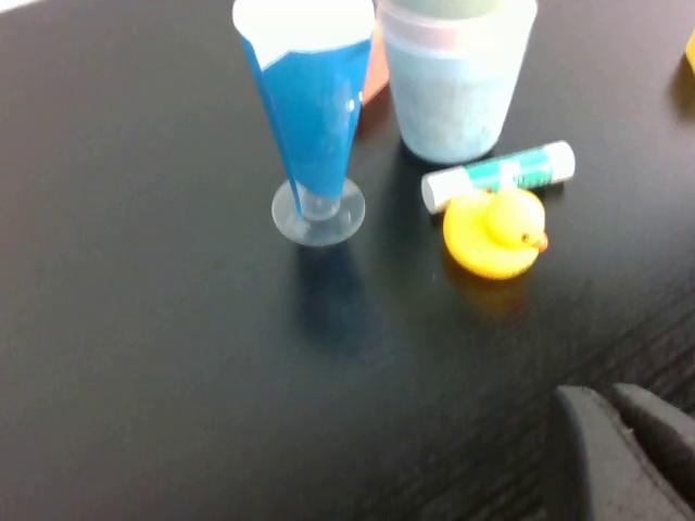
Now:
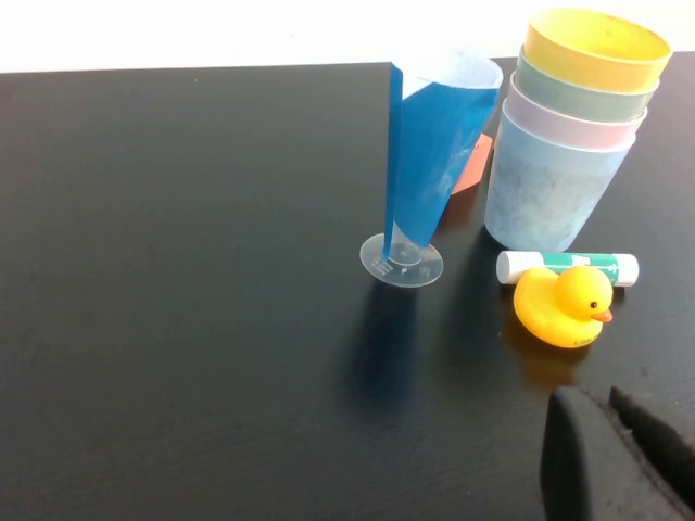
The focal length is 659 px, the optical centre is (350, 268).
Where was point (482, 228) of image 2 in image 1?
[400, 140]
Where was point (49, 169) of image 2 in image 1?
out of view
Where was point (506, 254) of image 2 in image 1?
[428, 182]
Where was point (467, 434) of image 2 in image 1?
[418, 414]
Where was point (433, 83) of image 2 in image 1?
[290, 52]
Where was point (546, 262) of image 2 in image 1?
[472, 177]
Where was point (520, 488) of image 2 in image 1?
[478, 463]
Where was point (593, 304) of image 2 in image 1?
[524, 236]
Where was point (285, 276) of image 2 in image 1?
[197, 268]
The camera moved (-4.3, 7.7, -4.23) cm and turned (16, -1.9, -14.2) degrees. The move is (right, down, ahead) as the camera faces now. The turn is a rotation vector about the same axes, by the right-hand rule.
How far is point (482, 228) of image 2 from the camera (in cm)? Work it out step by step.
Match in image 1: (400, 140)
Lens distortion: small
Without the rotation = (400, 140) rotated by (-16, 1.9, 14.2) degrees = (428, 343)
Shift in y = 343 - 228 = 115 px
Pixels from centre = 343 - 268 = 75 px
Depth = (focal length * move down - pixels from centre * move ahead) / shift = (659 * 7.7 - 75 * (-4.23)) / 115 = (5074.3 - (-317.25)) / 115 = 5391.55 / 115 = 46.9 cm
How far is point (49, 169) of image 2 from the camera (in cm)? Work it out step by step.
Match in image 1: out of view, so can't triangulate
Depth by eye ≈ 46.4 cm
